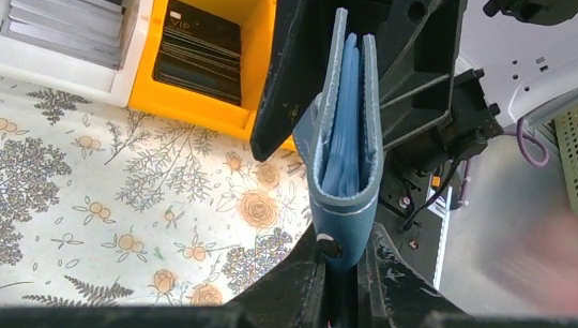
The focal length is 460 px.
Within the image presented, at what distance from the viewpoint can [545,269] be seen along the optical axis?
0.666 metres

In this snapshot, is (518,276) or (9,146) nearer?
(9,146)

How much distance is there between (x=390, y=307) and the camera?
0.077 m

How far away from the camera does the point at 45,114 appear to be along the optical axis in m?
0.413

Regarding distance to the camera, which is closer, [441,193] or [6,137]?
[6,137]

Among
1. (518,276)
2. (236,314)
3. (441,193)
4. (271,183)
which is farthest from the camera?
(518,276)

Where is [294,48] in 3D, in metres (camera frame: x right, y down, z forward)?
(0.003, -0.052, 0.212)

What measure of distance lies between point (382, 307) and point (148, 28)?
0.379 metres

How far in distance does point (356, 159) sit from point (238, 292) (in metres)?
0.340

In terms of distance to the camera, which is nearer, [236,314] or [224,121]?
[236,314]

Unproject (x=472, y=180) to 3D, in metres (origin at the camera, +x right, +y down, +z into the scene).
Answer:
(0.281, 0.025, 0.671)

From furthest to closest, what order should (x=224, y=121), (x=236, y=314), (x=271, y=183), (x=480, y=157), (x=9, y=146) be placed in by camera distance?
(x=480, y=157)
(x=271, y=183)
(x=224, y=121)
(x=9, y=146)
(x=236, y=314)

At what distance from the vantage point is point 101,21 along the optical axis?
0.470 metres

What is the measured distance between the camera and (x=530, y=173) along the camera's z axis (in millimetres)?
768

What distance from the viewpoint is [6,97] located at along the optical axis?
40.5 cm

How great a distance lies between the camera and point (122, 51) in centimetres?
45.4

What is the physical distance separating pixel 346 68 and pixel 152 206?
0.328 metres

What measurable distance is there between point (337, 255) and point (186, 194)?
350mm

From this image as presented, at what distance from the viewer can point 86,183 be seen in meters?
0.403

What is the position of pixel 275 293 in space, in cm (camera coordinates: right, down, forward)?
(-0.2, 2.4, 8.6)

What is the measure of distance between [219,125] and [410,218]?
0.257 metres

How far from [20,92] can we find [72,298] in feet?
0.580

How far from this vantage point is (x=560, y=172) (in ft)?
2.727
